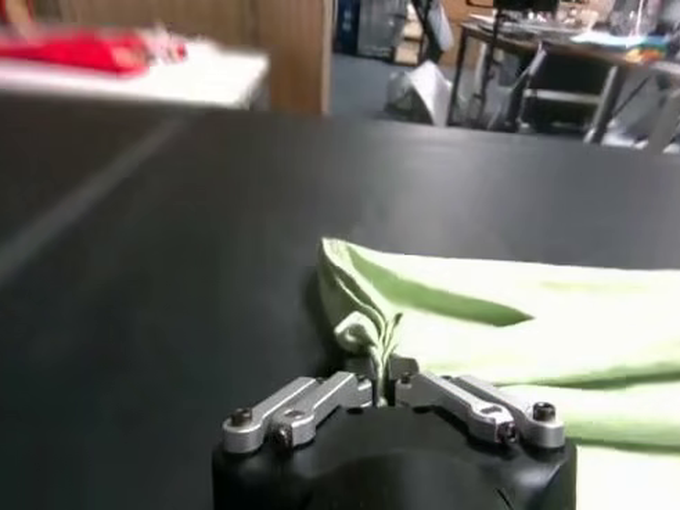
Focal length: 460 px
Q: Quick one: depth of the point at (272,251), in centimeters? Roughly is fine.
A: 32 cm
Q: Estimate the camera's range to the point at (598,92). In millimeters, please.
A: 3496 mm
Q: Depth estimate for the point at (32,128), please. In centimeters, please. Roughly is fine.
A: 49 cm
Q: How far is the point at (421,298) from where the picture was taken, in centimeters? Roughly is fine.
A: 28 cm
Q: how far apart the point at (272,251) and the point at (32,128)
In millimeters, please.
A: 347 mm
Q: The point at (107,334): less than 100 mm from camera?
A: no
